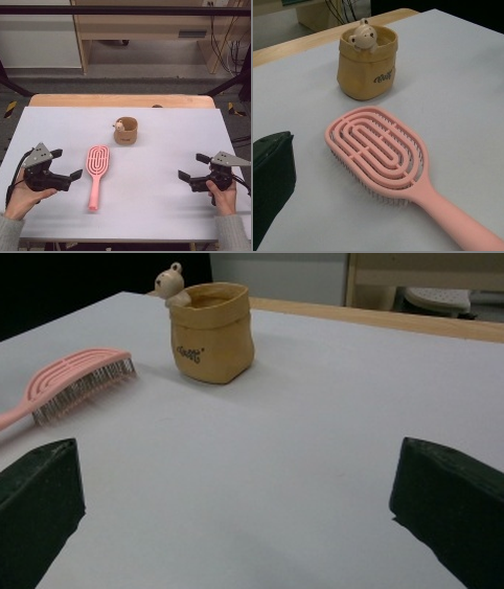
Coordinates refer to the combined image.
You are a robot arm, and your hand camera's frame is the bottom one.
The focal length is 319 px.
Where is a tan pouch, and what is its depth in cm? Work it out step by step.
Pixel: (212, 334)
Edges: (171, 335), (249, 331)
Size in the image = √((249 − 171)² + (335 − 331)²) = 78 px
Real size ≈ 7.5 cm
Depth = focal length × real size / size in the image = 319 × 7.5 / 78 = 30.7 cm
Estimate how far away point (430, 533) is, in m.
0.07
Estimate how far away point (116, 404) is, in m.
0.32
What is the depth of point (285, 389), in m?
0.29
